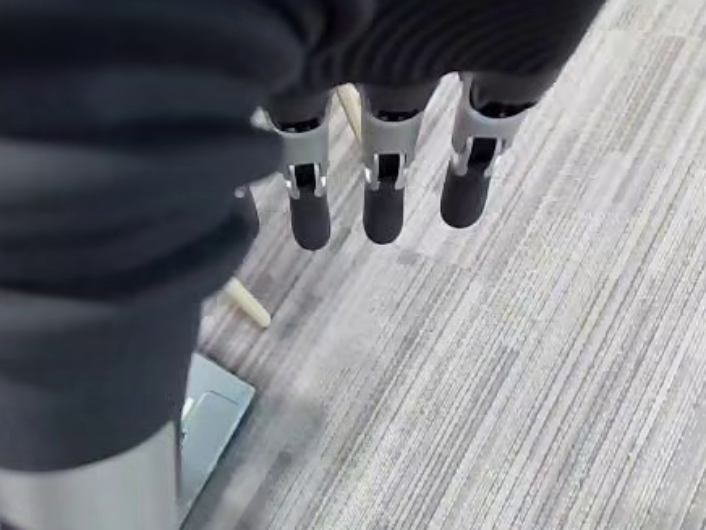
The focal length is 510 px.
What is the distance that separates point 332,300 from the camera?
0.76 meters

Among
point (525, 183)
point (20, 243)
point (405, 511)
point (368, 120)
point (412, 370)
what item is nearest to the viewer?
point (20, 243)

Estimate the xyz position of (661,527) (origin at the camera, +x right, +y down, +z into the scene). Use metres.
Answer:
(0.307, 0.264, 0.527)

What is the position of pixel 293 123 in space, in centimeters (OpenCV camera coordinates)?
(-1.6, -3.8, 14.1)

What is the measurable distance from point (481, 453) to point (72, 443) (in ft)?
1.98

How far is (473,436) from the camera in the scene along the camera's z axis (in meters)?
0.61

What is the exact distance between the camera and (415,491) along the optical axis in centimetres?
59.0

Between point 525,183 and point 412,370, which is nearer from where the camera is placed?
point 412,370

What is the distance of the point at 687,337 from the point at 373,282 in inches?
14.76

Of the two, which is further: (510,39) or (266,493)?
(266,493)

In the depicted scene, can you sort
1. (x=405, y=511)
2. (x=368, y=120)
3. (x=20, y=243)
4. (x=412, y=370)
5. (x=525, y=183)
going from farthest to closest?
(x=525, y=183) → (x=412, y=370) → (x=405, y=511) → (x=368, y=120) → (x=20, y=243)

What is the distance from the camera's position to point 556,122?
2.689 ft

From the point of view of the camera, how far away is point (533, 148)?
31.76 inches

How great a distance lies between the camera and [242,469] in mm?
651

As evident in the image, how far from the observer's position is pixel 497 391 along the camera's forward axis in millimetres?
629

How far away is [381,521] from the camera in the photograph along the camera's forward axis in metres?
0.58

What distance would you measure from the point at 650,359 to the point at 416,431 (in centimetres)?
27.3

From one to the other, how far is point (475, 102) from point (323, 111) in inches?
1.51

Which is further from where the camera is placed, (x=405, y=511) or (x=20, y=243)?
(x=405, y=511)

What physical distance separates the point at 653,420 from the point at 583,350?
100mm

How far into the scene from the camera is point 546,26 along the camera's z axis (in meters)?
0.09

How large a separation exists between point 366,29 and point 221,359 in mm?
724

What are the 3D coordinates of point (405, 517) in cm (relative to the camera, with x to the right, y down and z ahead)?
(6.1, 29.3, 57.8)
